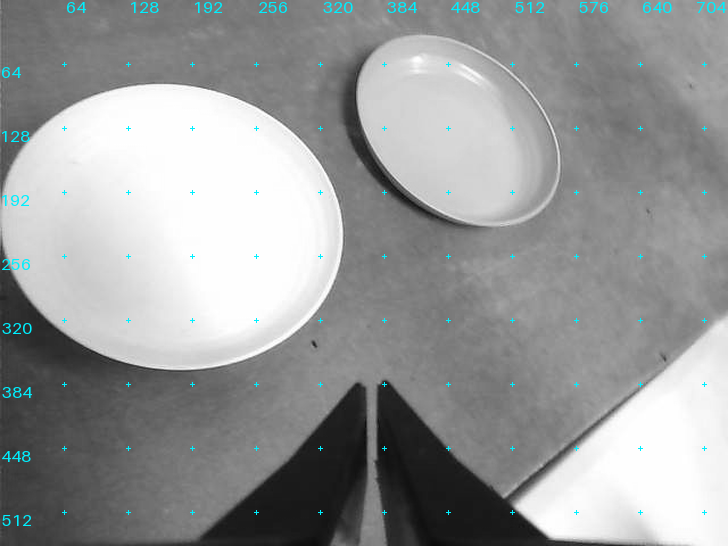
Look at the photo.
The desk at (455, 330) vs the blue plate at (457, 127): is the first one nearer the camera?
Yes

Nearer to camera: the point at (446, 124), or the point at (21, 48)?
The point at (21, 48)

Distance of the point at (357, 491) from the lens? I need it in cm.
10.1 cm

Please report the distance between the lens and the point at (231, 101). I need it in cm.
37.1 cm

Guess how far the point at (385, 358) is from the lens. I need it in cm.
36.9 cm

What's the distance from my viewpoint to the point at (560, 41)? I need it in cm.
60.8 cm

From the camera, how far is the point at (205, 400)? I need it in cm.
31.5 cm

